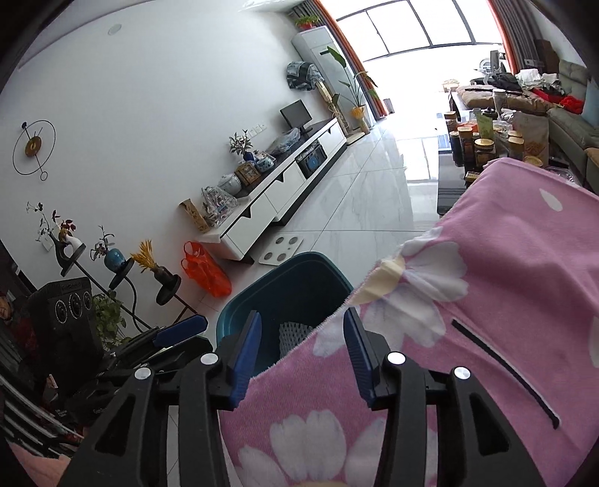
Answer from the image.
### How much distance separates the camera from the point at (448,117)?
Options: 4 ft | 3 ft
3 ft

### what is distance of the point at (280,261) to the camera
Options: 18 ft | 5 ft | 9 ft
5 ft

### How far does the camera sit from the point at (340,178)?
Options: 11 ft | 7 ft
7 ft

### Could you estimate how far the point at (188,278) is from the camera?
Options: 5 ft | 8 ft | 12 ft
5 ft

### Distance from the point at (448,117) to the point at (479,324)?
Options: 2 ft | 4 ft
4 ft

